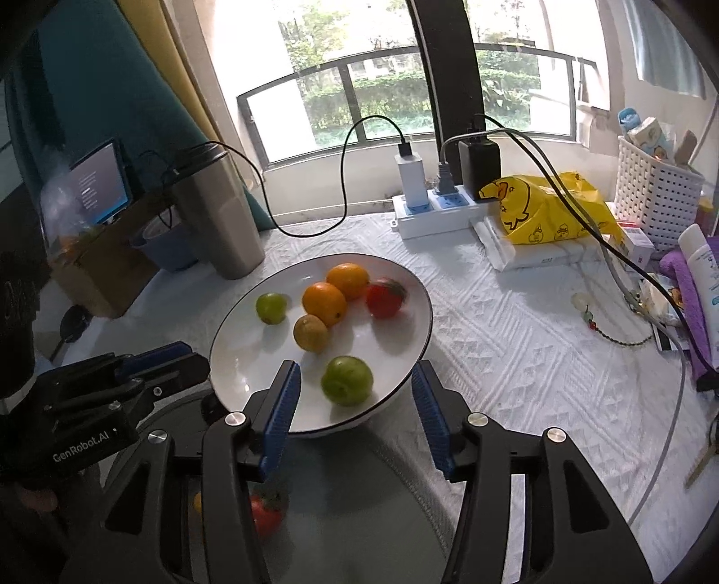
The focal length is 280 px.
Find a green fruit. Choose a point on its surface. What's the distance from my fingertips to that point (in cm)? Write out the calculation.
Where the fingertips would meet: pixel (357, 369), depth: about 12.9 cm
Green fruit: pixel (348, 380), depth: about 15.5 cm
Forward = object depth - fingertip depth = 15.5 - 12.9 = 2.6 cm
Right of the fingertips: about -0.5 cm
Down from the fingertips: about 1.4 cm
Distance = sqrt(forward^2 + right^2 + down^2) = sqrt(2.6^2 + (-0.5)^2 + 1.4^2) = 3.0 cm
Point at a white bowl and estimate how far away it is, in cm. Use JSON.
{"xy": [248, 351], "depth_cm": 22.3}
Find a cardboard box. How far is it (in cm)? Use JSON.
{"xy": [118, 264], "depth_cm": 33.7}
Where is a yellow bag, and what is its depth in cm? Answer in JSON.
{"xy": [533, 214], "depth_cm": 19.9}
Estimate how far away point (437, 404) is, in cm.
8.7
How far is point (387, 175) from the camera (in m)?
1.723
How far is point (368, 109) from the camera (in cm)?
150.3
